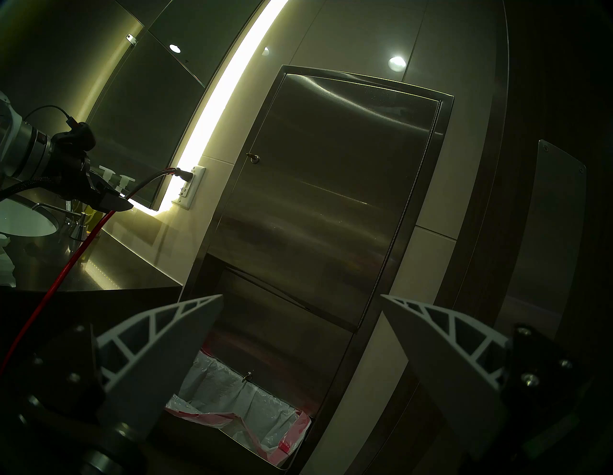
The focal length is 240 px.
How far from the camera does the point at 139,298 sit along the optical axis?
0.46m

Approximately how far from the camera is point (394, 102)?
0.48 meters

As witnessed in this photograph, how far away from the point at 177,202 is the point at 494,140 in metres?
0.68

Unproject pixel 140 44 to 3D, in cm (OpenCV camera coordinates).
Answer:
(-67.2, -79.6, 76.4)

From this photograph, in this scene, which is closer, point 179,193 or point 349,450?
point 349,450

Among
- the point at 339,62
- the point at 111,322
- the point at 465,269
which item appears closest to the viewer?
the point at 465,269

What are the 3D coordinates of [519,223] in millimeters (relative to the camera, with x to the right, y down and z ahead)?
(205, -12, 189)

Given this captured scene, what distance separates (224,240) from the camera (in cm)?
55.2

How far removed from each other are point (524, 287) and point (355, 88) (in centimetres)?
51.8

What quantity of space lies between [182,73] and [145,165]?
311 millimetres

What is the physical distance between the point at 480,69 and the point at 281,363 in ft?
2.75

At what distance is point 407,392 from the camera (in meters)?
0.22

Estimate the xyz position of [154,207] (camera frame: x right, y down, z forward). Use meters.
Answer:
(-0.384, -0.074, 0.573)

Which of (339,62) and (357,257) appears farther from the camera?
(339,62)

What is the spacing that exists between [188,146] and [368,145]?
0.47m

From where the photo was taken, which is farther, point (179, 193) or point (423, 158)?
point (179, 193)

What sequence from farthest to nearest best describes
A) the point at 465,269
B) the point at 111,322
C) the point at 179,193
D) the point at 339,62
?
1. the point at 179,193
2. the point at 339,62
3. the point at 111,322
4. the point at 465,269

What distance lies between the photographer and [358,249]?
0.46m

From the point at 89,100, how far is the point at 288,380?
142.2 cm

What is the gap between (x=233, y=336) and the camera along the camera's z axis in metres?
0.55

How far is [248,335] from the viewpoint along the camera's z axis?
1.769 feet

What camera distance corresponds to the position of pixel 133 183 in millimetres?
618

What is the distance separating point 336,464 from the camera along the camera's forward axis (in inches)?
16.18
